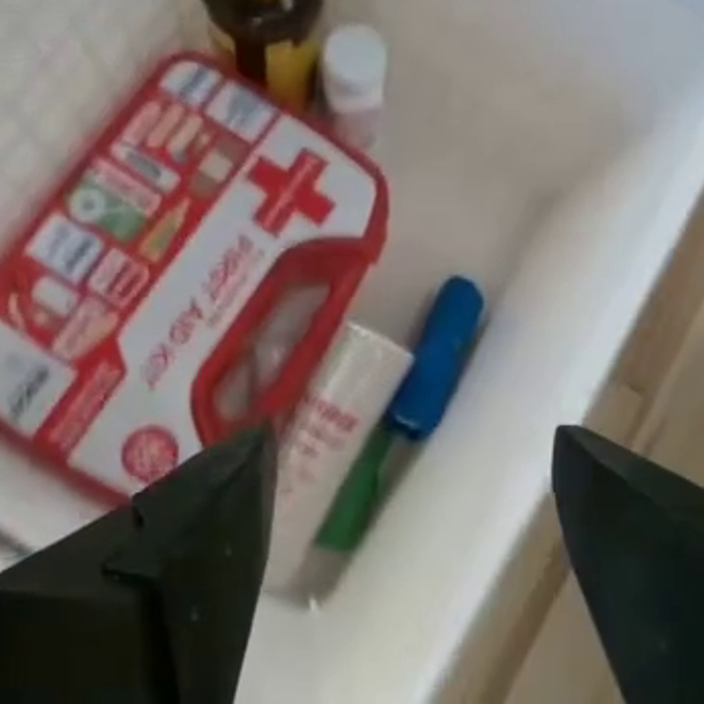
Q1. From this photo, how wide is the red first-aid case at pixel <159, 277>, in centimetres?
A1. 17.2 cm.

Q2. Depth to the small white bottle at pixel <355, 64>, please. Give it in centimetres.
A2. 39.1 cm.

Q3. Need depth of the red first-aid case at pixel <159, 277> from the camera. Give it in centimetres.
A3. 35.3 cm.

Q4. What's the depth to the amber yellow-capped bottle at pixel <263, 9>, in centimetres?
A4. 36.0 cm.

